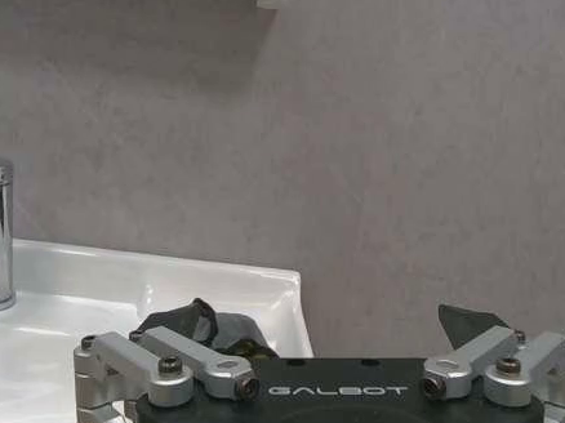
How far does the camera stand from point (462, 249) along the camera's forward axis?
0.787 metres

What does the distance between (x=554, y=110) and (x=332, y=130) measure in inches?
13.44

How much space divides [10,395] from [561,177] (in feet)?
2.710

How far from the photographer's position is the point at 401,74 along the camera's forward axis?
2.336 ft

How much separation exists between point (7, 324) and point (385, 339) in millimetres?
541

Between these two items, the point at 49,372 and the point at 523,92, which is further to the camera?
the point at 523,92

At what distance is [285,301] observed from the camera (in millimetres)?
716

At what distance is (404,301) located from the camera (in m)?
0.799

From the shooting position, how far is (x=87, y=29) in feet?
2.164

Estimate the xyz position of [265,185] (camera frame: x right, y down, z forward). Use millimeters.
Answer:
(-25, -39, 734)

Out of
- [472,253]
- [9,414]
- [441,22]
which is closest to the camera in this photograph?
[9,414]

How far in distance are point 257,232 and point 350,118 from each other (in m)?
0.216

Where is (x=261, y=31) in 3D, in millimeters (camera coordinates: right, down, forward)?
(-29, -246, 681)

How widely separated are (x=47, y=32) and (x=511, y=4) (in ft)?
2.098

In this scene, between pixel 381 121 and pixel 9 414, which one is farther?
pixel 381 121

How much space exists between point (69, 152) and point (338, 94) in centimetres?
38.3

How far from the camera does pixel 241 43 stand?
0.682 metres

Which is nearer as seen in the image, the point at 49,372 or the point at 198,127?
the point at 49,372

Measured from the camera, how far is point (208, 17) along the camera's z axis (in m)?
0.670

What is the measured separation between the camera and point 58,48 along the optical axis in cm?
66.2

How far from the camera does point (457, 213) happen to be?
2.529 feet

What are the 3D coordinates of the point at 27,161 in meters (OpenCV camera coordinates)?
(-0.349, -0.068, 0.694)

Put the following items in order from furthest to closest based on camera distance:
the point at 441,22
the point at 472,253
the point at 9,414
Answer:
the point at 472,253, the point at 441,22, the point at 9,414
